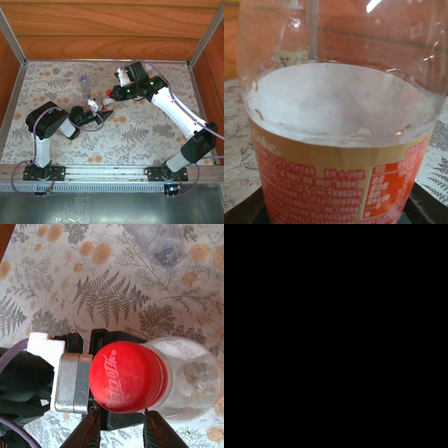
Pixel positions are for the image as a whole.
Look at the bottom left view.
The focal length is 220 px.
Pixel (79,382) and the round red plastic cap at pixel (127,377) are 3 in apart.
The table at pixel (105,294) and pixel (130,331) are 3 in apart.
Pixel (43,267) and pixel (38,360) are 13 in apart.
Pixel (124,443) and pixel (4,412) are 8 in apart.
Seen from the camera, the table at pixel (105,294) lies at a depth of 16 in.
